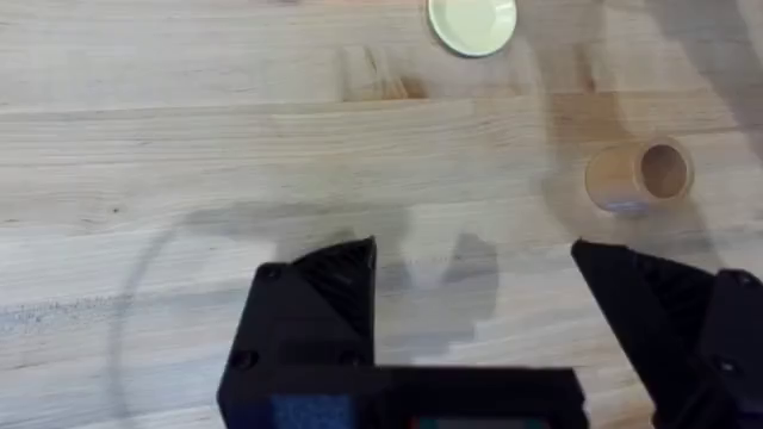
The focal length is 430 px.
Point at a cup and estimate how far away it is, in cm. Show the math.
Pixel: (638, 178)
Endpoints: (631, 143), (643, 209)
Size in the image = √((643 - 631)² + (209 - 143)²) = 67 px
Real size ≈ 5.5 cm
Distance from the camera = focal length × real size / size in the image = 430 × 5.5 / 67 = 35.3 cm
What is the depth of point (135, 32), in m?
0.329
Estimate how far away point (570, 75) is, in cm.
40.0
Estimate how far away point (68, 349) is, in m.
0.313
